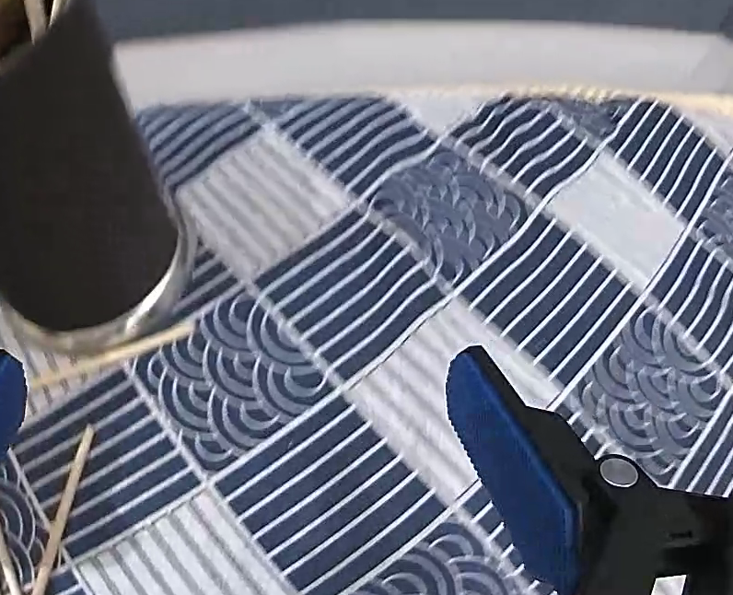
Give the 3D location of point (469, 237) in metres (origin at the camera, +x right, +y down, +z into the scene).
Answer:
(0.055, -0.030, 0.298)

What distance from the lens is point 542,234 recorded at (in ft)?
0.97

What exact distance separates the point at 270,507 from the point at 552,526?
0.572 ft

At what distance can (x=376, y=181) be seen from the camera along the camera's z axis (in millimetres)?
313

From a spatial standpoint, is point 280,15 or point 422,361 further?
point 280,15

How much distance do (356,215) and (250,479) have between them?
0.483 ft

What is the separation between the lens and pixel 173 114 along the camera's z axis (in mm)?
334

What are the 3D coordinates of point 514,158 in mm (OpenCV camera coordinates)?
(89, -77, 318)

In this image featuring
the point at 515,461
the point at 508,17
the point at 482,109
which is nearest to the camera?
the point at 515,461

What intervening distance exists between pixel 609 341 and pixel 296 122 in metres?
0.22

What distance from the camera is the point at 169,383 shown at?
254 millimetres

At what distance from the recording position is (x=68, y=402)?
0.24m

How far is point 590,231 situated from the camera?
298 millimetres

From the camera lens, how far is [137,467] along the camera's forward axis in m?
0.23

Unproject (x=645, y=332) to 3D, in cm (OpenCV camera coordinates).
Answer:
(14.7, 2.3, 27.2)

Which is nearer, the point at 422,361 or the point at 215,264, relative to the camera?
the point at 422,361

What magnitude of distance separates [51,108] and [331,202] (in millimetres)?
172

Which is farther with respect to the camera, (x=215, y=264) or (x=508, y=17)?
(x=508, y=17)

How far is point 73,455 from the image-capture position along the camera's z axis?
233mm

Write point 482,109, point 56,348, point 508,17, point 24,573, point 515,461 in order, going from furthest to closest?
point 508,17
point 482,109
point 56,348
point 24,573
point 515,461

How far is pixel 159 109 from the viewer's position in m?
0.34

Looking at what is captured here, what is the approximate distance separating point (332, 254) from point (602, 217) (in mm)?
155

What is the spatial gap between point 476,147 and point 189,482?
23.8cm
